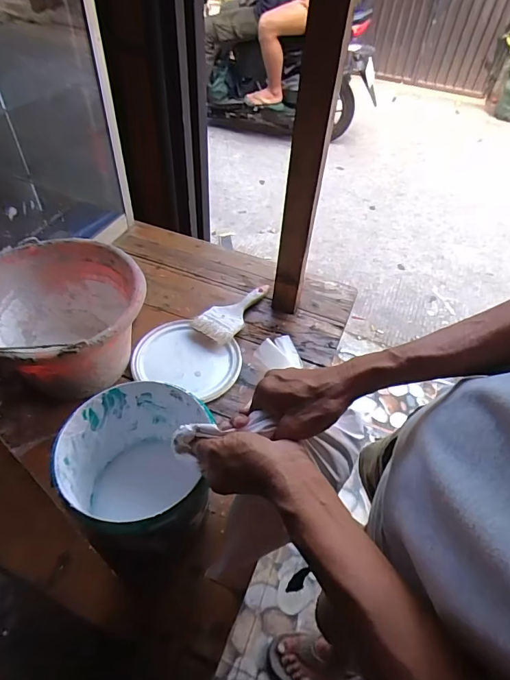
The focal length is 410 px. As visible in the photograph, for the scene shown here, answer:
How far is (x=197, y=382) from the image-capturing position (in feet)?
2.20

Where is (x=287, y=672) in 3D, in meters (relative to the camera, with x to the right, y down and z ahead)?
(0.080, 0.821, 1.005)

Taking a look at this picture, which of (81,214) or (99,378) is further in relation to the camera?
(81,214)

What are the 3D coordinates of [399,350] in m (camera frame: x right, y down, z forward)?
(0.125, 0.009, 0.350)

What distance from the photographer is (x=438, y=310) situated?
2.09 meters

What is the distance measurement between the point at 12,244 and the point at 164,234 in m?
0.31

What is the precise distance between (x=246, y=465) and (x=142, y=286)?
35.4cm

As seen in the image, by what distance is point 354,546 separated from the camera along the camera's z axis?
287mm

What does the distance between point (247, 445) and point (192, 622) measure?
27.0 cm

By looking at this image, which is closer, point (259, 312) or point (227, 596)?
point (227, 596)

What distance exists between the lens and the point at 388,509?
33.2cm

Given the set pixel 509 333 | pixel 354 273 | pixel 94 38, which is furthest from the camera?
pixel 354 273

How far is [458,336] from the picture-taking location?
0.35 m

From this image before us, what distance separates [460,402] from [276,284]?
1.626 ft

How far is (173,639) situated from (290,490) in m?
0.28

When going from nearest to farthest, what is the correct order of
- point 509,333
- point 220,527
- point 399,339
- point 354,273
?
point 509,333 → point 220,527 → point 399,339 → point 354,273

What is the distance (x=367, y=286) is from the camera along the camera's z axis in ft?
7.26

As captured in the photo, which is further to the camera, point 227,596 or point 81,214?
point 81,214

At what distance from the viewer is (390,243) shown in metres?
2.46

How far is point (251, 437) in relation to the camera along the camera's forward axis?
0.34 m

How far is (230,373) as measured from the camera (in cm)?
68.2

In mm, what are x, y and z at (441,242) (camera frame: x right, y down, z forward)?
(1150, -601, 2502)

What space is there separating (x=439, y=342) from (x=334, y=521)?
6.79 inches
